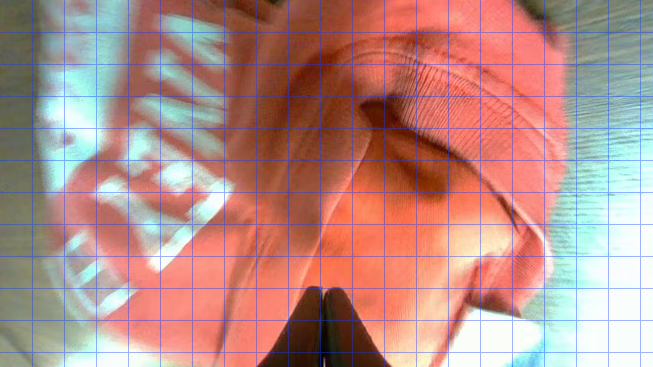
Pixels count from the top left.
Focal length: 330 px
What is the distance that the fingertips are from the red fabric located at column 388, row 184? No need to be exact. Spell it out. Six centimetres
